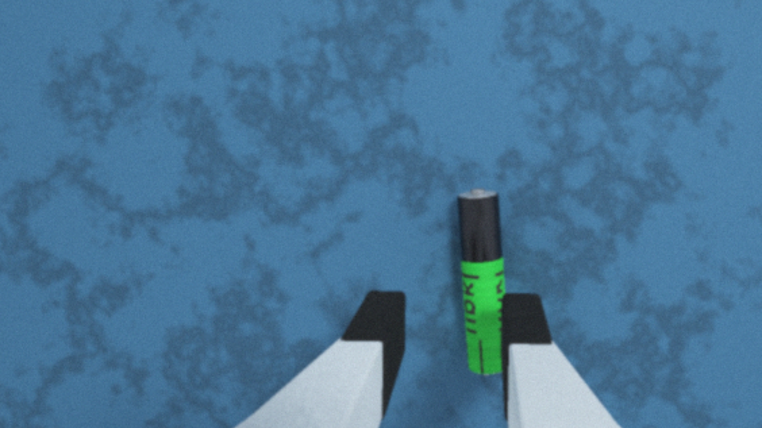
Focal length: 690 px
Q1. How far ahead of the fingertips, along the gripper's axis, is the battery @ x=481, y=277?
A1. approx. 1.3 cm

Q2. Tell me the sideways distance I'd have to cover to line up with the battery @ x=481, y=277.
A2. right by 0.6 cm

